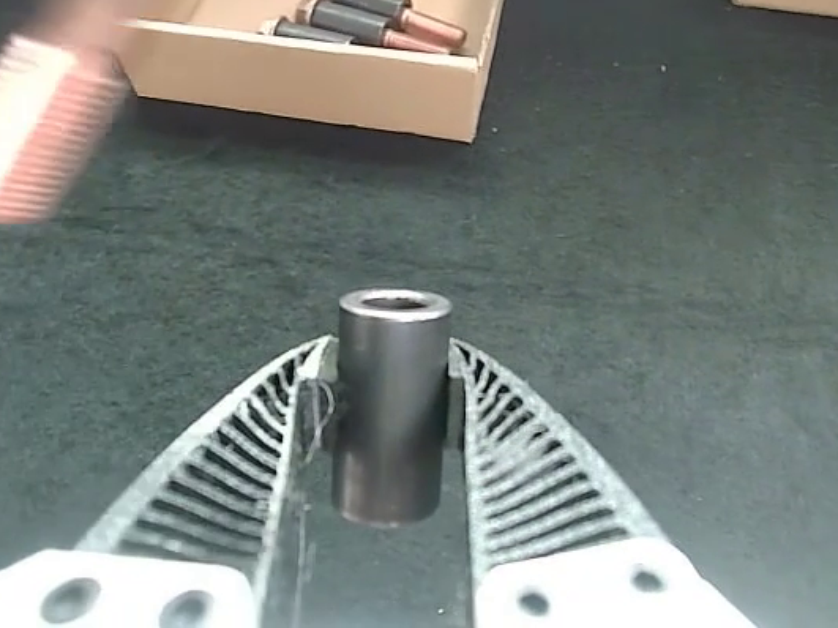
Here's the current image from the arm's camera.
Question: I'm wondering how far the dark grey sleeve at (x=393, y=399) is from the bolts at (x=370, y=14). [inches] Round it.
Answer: 10 inches

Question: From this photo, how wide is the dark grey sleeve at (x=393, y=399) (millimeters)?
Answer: It's about 20 millimeters across.

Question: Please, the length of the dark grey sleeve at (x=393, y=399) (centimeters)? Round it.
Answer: I'd guess 4 centimeters.

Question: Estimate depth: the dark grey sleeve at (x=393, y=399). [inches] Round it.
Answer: I'd estimate 5 inches.

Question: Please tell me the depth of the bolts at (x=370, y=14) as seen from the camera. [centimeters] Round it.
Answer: It's 34 centimeters away.

